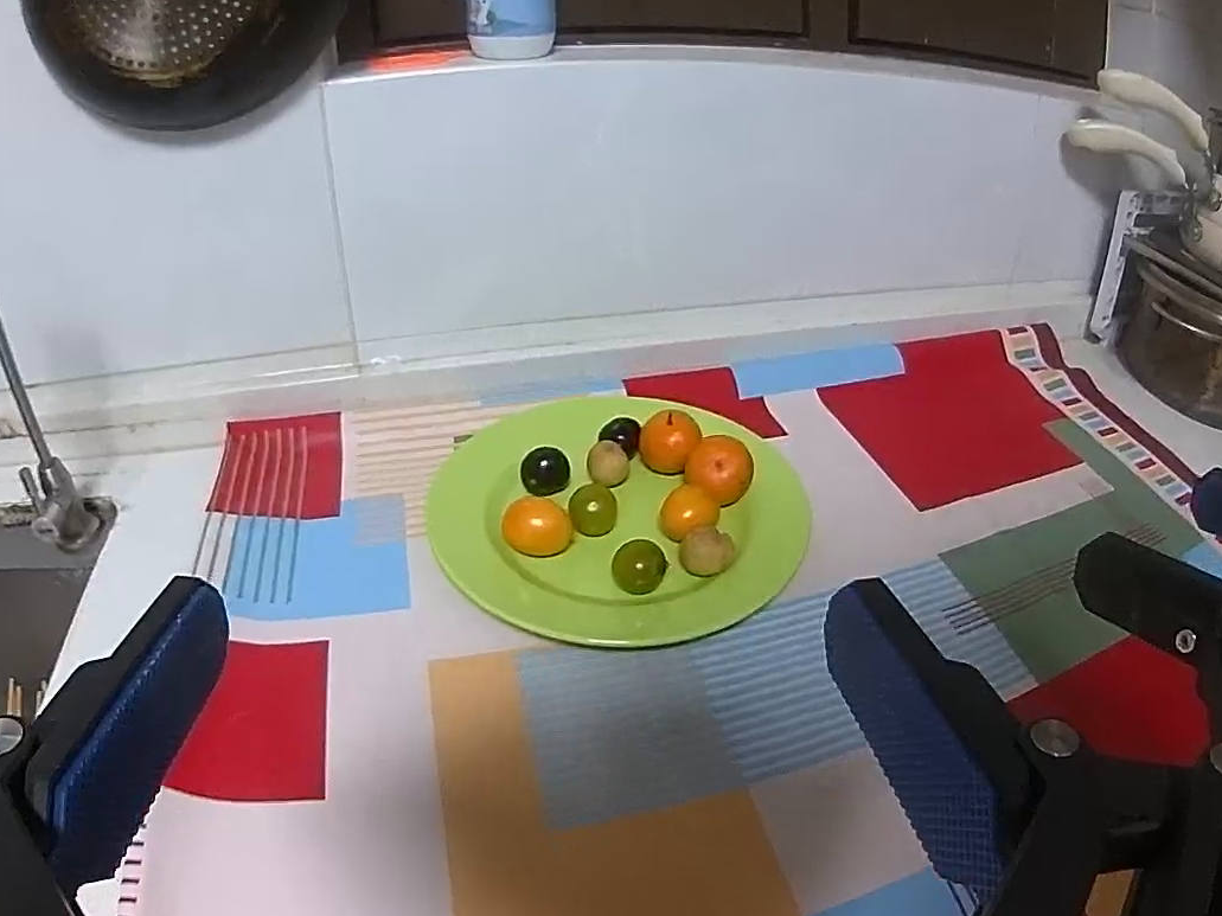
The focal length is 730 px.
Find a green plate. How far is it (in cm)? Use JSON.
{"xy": [564, 596], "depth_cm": 35.9}
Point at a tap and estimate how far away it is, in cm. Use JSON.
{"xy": [63, 516], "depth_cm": 41.0}
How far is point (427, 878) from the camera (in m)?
0.23
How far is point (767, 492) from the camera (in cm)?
41.3
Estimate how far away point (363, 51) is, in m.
0.47
